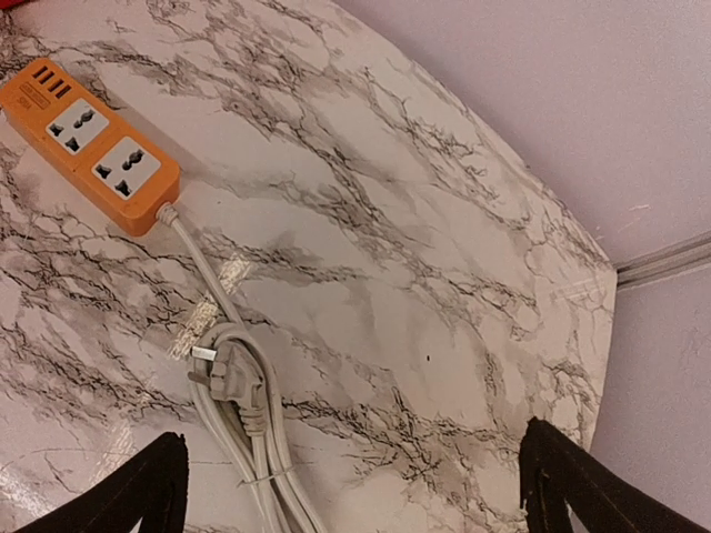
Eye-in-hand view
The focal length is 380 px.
Q: So how far away from us is the spot at (450, 470) in this picture, in cm?
A: It's about 27.6 centimeters away.
Q: I want to know how far the spot at (88, 294) is from the camera. [cm]
A: Estimated at 20.2 centimeters.
Q: What's the z-distance of the spot at (668, 327) from the camera, in cm?
A: It's about 39.4 centimeters away.
